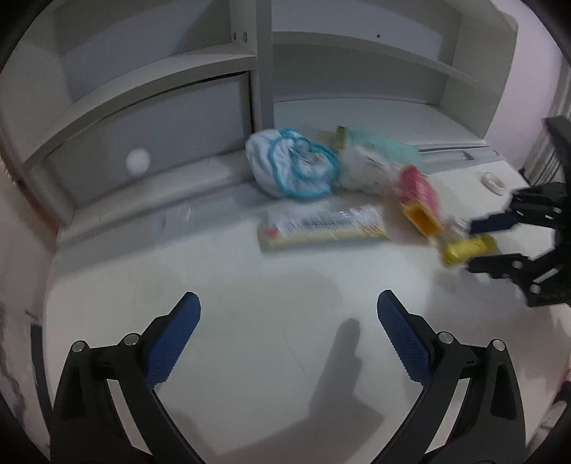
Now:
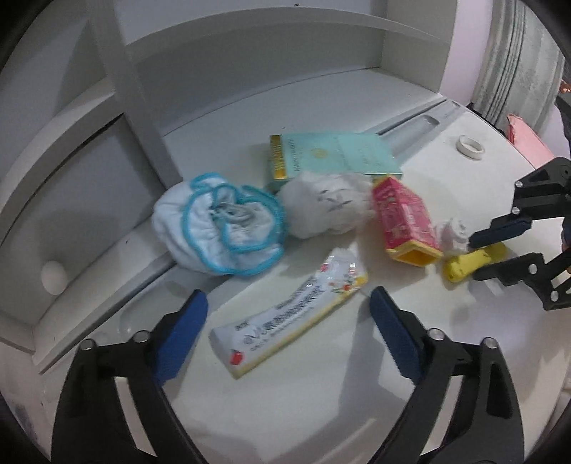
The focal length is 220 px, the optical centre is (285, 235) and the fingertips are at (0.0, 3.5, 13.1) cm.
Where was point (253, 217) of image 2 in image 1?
[317, 161]
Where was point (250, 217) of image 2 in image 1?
[315, 160]
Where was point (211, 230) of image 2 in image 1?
[287, 160]
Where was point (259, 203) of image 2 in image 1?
[323, 154]
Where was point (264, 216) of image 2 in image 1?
[325, 162]
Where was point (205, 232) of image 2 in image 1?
[283, 160]
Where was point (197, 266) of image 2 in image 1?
[269, 180]
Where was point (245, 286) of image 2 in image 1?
[297, 206]
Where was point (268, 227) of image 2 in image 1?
[325, 169]
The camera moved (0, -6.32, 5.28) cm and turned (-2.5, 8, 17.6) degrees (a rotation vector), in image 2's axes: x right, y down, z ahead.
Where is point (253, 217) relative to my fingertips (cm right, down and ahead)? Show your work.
Match in image 1: (317, 161)
Lens distortion: too large to triangulate
Depth by eye: about 13.1 cm
Right of the camera = (x - centre x) * depth / focal length = (253 - 285) * 13.1 / 220 = -1.9 cm
Down from the camera = (y - centre y) * depth / focal length = (217 - 235) * 13.1 / 220 = -1.1 cm
Offset = (right, down, depth) - fingertips = (-1.9, -1.1, 13.1) - (0.0, 3.5, 13.1) = (-1.9, -4.6, 0.0) cm
Is that point where the fingertips would close? no
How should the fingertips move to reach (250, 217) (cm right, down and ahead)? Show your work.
Match in image 1: (315, 160)
Lens distortion: small
With the camera's turn undone = (315, 160) rotated by (2.5, -8, -17.6) degrees = (259, 148)
Disparity in y = 148 - 217 = -69 px
Pixels from centre = 148 - 235 = -87 px
Depth = (focal length * move down - pixels from centre * move ahead) / disparity = (220 * (-6.32) - (-87) * 5.28) / (-69) = (-1390.4 - (-459.36)) / (-69) = -931.04 / (-69) = 13.5 cm
Right of the camera = (x - centre x) * depth / focal length = (250 - 285) * 13.5 / 220 = -2.1 cm
Down from the camera = (y - centre y) * depth / focal length = (217 - 235) * 13.5 / 220 = -1.1 cm
Offset = (right, down, depth) - fingertips = (-2.1, -1.1, 13.5) - (0.0, 3.5, 13.1) = (-2.1, -4.6, 0.4) cm
Is that point where the fingertips would close? no
